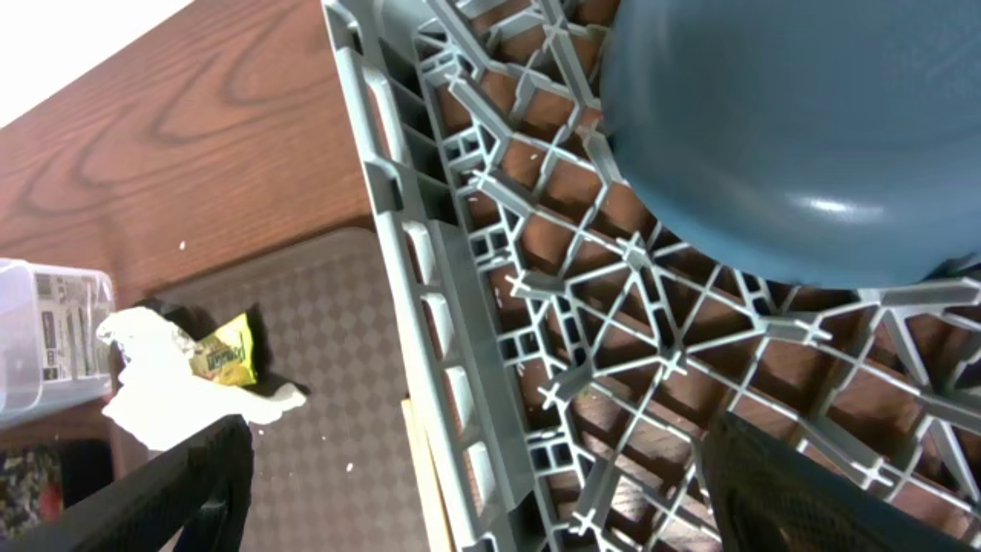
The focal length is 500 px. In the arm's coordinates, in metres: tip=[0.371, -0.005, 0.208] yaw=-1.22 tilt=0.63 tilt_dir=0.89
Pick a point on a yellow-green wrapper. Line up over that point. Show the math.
Yellow-green wrapper: pixel (223, 365)
Where the gripper would land: (611, 370)
Error right in the picture ≈ -0.301 m
Error up in the picture ≈ -0.008 m
Picture right, in the arm's axes = (cos(yaw), sin(yaw)) = (cos(-1.22), sin(-1.22)) = (0.344, -0.939)
Picture up, in the arm's axes = (-sin(yaw), cos(yaw)) = (0.939, 0.344)
Move = error right · picture right + error up · picture up = -0.301 · (0.344, -0.939) + (-0.008) · (0.939, 0.344) = (-0.111, 0.280) m
New position = tip + move = (0.371, -0.005) + (-0.111, 0.280) = (0.260, 0.275) m
Distance to move = √((-0.111)² + 0.280²) = 0.301 m
Lined up before moving (within 0.02 m)? 0.301 ≥ 0.02, so no
